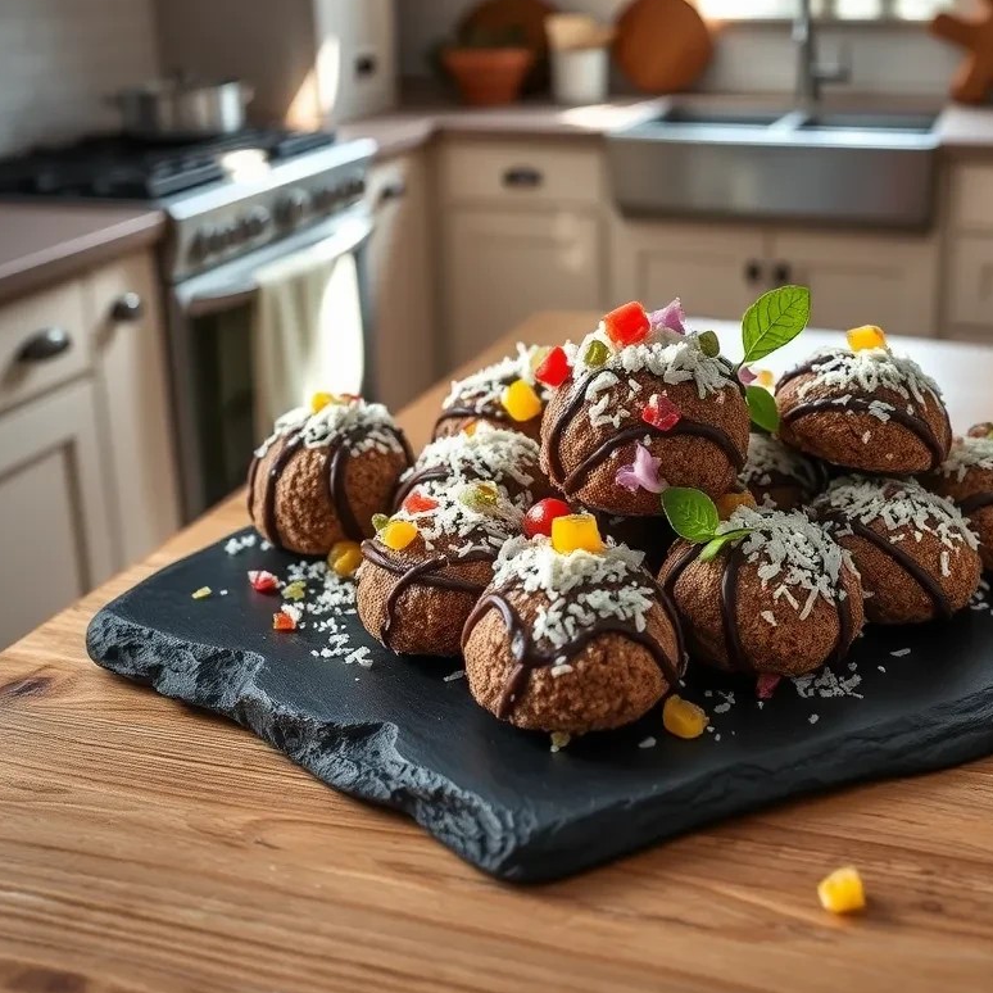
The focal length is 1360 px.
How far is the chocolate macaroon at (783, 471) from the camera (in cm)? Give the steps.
Edge pixels: (750, 436), (822, 486)
Actual size ≈ 6.8 cm
Size in pixels = √((822 - 750)² + (486 - 436)²) = 88 px
Depth = focal length · actual size / size in pixels = 1360 · 6.8 / 88 = 105.1 cm
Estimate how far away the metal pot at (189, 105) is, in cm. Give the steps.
Edge pixels: (110, 102), (250, 102)
Actual size ≈ 29.3 cm
Size in pixels = 250 - 110 = 140 px
Depth = focal length · actual size / size in pixels = 1360 · 29.3 / 140 = 284.6 cm
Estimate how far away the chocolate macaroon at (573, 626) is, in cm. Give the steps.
Edge pixels: (461, 646), (684, 646)
Actual size ≈ 13.9 cm
Size in pixels = 684 - 461 = 223 px
Depth = focal length · actual size / size in pixels = 1360 · 13.9 / 223 = 84.8 cm
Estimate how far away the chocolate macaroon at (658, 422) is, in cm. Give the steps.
Edge pixels: (638, 302), (638, 516)
Actual size ≈ 15.0 cm
Size in pixels = 516 - 302 = 214 px
Depth = focal length · actual size / size in pixels = 1360 · 15.0 / 214 = 95.3 cm
